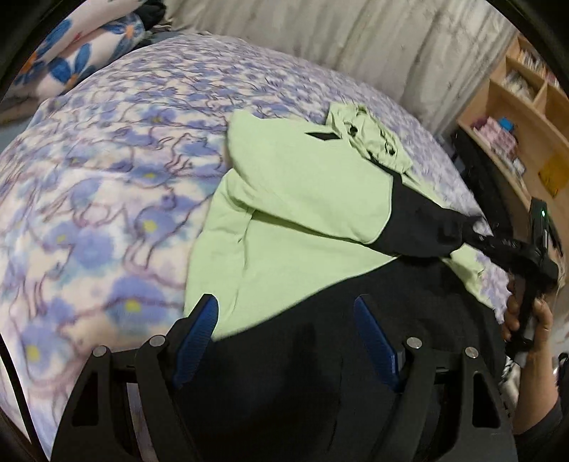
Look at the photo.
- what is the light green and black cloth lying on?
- on the bed
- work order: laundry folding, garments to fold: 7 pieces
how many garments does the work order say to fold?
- 7 pieces
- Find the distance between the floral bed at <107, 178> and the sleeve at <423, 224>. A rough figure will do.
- roughly 0.41 m
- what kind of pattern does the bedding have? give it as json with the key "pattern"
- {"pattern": "leafy floral print"}
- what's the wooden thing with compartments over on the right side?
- it's a shelf unit with things stored in it.
